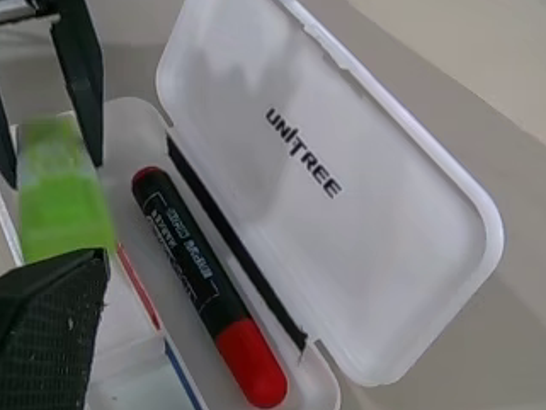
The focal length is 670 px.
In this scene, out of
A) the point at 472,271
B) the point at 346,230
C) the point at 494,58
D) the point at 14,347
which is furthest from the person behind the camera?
the point at 494,58

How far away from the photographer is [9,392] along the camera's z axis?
6.8 cm

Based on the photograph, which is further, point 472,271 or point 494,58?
point 494,58

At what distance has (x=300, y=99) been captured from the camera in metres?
0.263

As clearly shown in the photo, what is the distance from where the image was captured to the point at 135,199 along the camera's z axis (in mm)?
305

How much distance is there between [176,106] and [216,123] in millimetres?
33

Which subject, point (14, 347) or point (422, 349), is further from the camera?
point (422, 349)

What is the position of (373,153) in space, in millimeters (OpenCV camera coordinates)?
(35, -18, 232)

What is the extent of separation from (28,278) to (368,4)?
0.411 m

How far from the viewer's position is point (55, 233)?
0.225 metres

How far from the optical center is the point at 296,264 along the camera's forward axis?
0.884 ft

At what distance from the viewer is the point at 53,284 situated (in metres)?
0.083

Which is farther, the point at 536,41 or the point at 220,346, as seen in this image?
the point at 536,41

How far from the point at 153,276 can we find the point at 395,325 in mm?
111

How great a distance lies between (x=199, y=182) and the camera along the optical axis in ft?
1.016

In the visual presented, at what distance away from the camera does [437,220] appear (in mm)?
211

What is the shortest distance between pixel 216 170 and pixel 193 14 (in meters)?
0.074

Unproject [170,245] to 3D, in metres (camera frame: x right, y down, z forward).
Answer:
(-0.042, 0.017, 0.279)

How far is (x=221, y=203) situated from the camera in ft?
0.987

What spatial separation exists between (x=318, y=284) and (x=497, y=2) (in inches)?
12.08

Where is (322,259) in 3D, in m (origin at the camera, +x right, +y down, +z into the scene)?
(0.019, 0.021, 0.257)

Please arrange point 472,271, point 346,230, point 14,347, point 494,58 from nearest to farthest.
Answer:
point 14,347 < point 472,271 < point 346,230 < point 494,58

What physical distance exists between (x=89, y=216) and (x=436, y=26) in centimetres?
29.7
